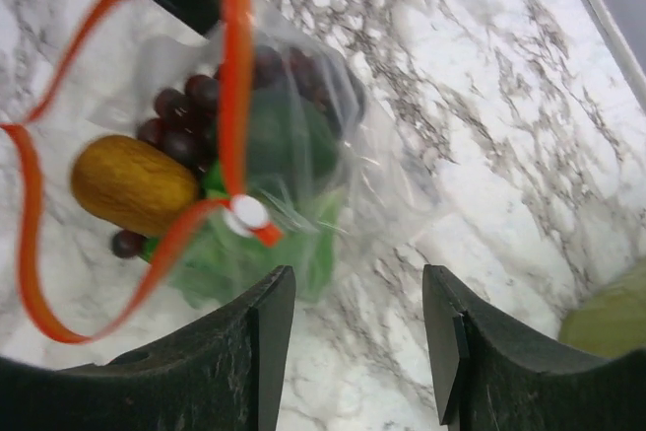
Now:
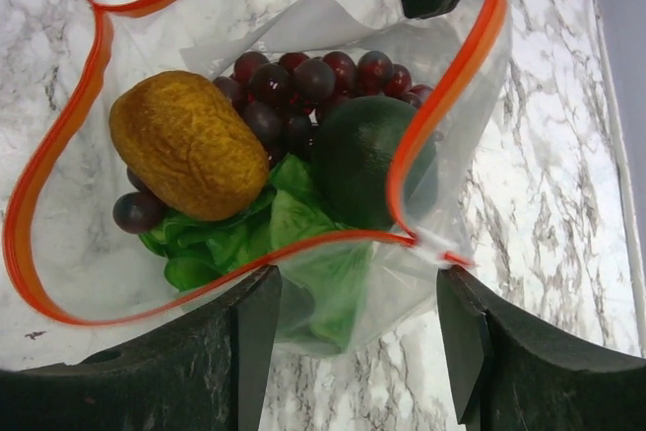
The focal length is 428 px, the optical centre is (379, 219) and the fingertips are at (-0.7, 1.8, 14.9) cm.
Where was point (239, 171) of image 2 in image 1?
[166, 194]
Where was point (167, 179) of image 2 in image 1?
[123, 218]
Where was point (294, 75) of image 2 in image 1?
[193, 97]
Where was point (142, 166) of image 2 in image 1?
[103, 215]
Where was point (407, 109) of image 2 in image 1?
[276, 98]
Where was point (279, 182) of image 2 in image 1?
[213, 184]
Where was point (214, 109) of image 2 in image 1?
[129, 158]
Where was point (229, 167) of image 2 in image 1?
[157, 194]
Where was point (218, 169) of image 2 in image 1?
[149, 199]
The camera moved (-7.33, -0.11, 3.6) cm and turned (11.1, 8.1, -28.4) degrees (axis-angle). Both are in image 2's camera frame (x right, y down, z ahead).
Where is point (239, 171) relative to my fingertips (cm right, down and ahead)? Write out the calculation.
Same point in image 1: (166, 194)
Lens distortion: small
Without the rotation = (166, 194) rotated by (-11.1, -8.1, 28.4) degrees = (112, 155)
Disparity in x = 112 - 239 = -127 px
Pixels from centre = 112 - 379 = -267 px
Depth = (focal length * move right - pixels from centre * move ahead) / disparity = (428 * (-7.33) - (-267) * 3.6) / (-127) = (-3137.24 - (-961.2)) / (-127) = -2176.04 / (-127) = 17.1 cm
Right of the camera = (x - centre x) * depth / focal length = (239 - 379) * 17.1 / 428 = -5.6 cm
Down from the camera = (y - centre y) * depth / focal length = (171 - 219) * 17.1 / 428 = -1.9 cm
From the fingertips = (right, down, depth) - fingertips = (-5.6, -1.9, 17.1) - (-0.7, 1.8, 14.9) = (-4.9, -3.7, 2.2) cm
Between the fingers? no
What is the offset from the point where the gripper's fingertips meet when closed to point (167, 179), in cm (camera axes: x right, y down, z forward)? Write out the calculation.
Same point in image 1: (123, 218)
Lens distortion: small
Without the rotation = (123, 218) rotated by (-11.1, -8.1, 28.4) degrees = (53, 153)
Disparity in x = 53 - 167 = -114 px
Pixels from centre = 53 - 379 = -326 px
Depth = (focal length * move right - pixels from centre * move ahead) / disparity = (428 * (-7.33) - (-326) * 3.6) / (-114) = (-3137.24 - (-1173.6)) / (-114) = -1963.64 / (-114) = 17.2 cm
Right of the camera = (x - centre x) * depth / focal length = (167 - 379) * 17.2 / 428 = -8.5 cm
Down from the camera = (y - centre y) * depth / focal length = (179 - 219) * 17.2 / 428 = -1.6 cm
From the fingertips = (right, down, depth) - fingertips = (-8.5, -1.6, 17.2) - (-0.7, 1.8, 14.9) = (-7.8, -3.4, 2.3) cm
Between the fingers? no
